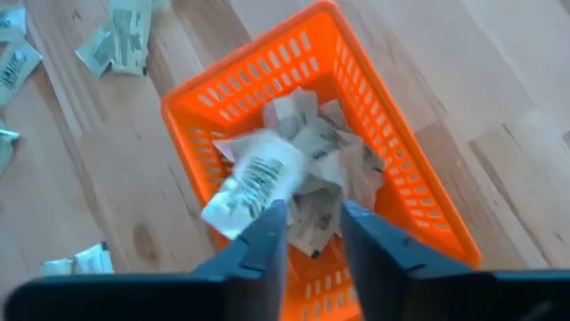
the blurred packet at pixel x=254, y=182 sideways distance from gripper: Left 30 mm.
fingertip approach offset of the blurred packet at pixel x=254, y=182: 48 mm.
